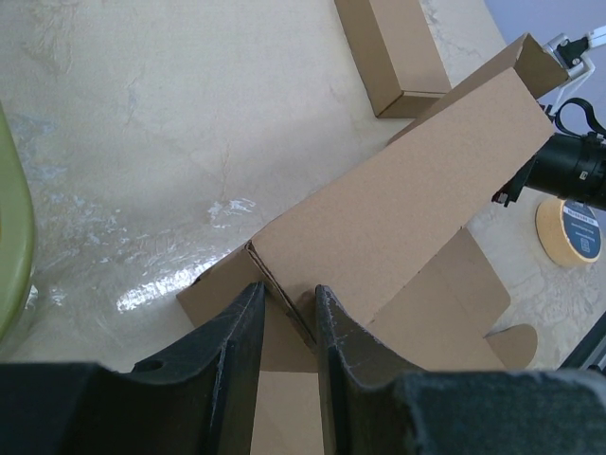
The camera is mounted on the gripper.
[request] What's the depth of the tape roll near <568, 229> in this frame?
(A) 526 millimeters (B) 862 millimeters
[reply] A
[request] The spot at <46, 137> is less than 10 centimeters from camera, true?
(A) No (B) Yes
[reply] A
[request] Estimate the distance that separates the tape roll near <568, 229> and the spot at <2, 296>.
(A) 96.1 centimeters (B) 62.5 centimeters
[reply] B
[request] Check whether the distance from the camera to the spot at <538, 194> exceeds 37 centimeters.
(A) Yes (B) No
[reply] A
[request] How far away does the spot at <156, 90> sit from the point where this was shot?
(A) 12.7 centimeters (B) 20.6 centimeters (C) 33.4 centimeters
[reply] C
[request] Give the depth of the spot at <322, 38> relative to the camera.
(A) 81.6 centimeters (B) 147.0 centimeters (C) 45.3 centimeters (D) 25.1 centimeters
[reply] C
